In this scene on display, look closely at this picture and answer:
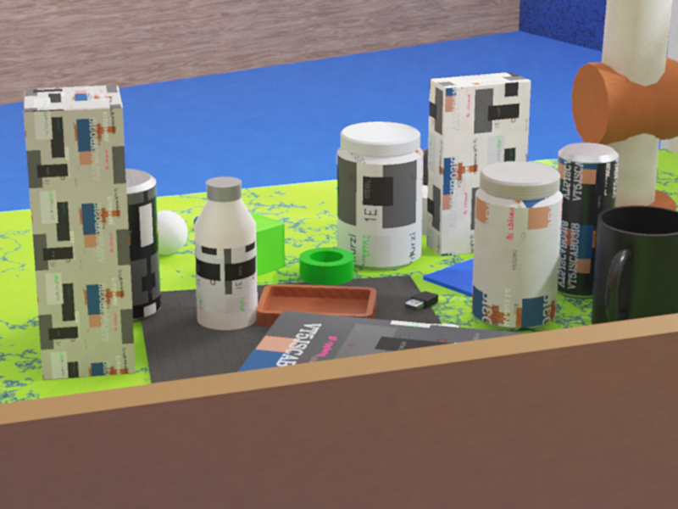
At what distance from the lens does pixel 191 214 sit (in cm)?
157.9

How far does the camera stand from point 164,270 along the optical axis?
1.419 metres

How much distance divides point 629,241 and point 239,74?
3.845 metres

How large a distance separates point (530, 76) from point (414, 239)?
363.1cm

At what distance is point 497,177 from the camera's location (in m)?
1.247

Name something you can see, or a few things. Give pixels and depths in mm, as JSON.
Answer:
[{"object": "tray", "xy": [315, 301], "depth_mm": 1327}, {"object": "plug", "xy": [422, 300], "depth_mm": 1318}]

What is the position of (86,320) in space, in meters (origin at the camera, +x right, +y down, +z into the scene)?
(-0.199, 0.052, 1.172)

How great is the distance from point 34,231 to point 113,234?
0.060 meters

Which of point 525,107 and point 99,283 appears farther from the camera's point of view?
point 525,107

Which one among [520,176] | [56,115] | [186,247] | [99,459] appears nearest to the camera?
[99,459]

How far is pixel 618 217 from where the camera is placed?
1.298 metres

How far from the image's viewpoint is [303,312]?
4.155 feet

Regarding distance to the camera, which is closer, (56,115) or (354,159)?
(56,115)

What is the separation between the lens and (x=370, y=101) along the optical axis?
4637mm

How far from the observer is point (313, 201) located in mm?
1621

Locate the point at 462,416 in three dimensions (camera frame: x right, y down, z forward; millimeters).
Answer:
(57, 74, 688)

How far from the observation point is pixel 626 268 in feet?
4.071

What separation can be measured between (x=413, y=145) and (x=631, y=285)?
0.261m
